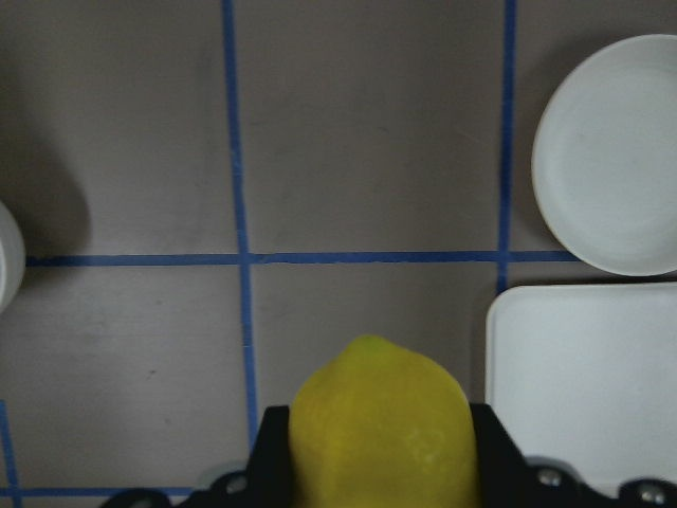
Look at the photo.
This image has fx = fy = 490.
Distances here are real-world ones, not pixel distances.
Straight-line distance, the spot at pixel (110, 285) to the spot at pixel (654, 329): 51.5 cm.
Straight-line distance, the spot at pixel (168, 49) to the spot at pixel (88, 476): 42.2 cm.
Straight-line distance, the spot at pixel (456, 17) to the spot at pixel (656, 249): 27.3 cm.
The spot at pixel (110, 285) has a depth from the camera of 45.4 cm.
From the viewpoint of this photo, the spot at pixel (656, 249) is 44.2 cm away.
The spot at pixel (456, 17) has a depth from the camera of 41.2 cm.
